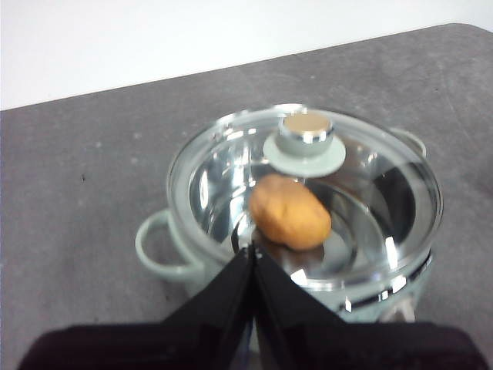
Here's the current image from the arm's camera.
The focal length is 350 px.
Comparing how far the orange-brown potato and the pot are from the camera, the nearer is the orange-brown potato.
In reality, the orange-brown potato is 3 in wide.
In the real scene, the pot at column 362, row 223 and the orange-brown potato at column 290, row 210 are separated by 5 in, point to point.
